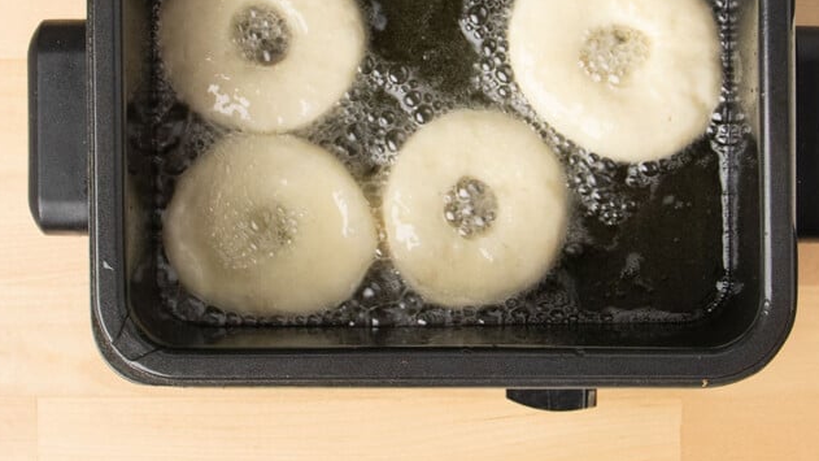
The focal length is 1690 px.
- how long is the thing, the fryer side handle seen at (57, 127)
- Around 8.3 centimetres long.
- What's the spatial distance between the pale dough donut seen at (615, 49) and the fryer basin seen at (615, 291)?
- About 10.0 centimetres, straight-line.
- Depth to the fryer basin, please.
- 70.1 centimetres from the camera.
